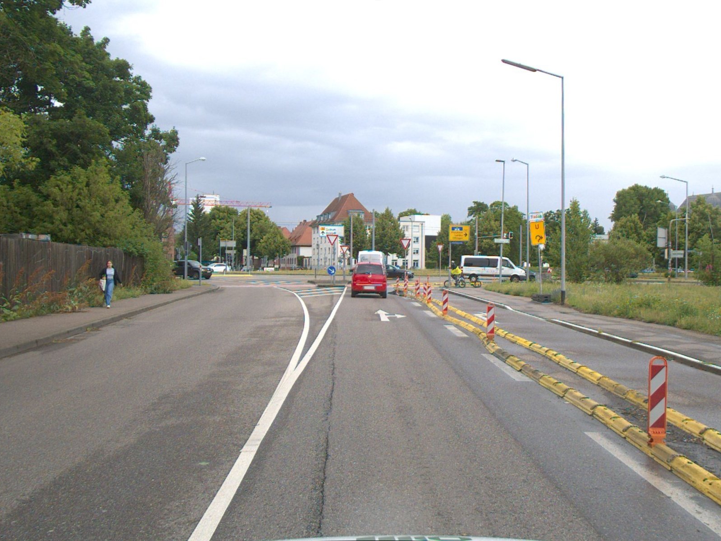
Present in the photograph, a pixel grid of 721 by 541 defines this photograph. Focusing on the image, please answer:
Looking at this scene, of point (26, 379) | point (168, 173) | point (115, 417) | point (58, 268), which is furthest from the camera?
point (168, 173)

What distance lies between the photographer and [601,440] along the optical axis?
20.5 feet

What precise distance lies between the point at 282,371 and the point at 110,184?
3213cm

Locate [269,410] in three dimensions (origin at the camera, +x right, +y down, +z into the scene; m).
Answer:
(-0.95, 1.40, 7.66)

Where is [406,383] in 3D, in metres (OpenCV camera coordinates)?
(0.59, 1.39, 9.36)

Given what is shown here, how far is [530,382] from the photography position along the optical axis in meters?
9.65

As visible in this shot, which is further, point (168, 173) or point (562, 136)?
point (168, 173)

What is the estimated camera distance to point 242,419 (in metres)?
7.26

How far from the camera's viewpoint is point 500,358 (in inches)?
479

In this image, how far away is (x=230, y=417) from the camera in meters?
7.35

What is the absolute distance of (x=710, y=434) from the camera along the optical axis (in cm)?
655

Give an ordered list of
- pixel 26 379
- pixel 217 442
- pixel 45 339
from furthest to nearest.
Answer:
pixel 45 339
pixel 26 379
pixel 217 442

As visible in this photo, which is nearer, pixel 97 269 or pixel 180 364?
pixel 180 364

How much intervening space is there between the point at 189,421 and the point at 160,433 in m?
0.53

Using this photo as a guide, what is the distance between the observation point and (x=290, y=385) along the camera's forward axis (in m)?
9.26

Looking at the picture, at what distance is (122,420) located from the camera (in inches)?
287

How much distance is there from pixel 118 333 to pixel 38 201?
23.1 meters

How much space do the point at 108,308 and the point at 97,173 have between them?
1452 cm

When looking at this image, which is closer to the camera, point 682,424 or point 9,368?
point 682,424

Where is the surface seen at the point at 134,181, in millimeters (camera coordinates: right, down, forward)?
(-13335, -4985, 43224)

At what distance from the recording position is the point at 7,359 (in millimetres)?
12658

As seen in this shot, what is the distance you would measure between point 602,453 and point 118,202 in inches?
1739

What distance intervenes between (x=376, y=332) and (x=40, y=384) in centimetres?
800
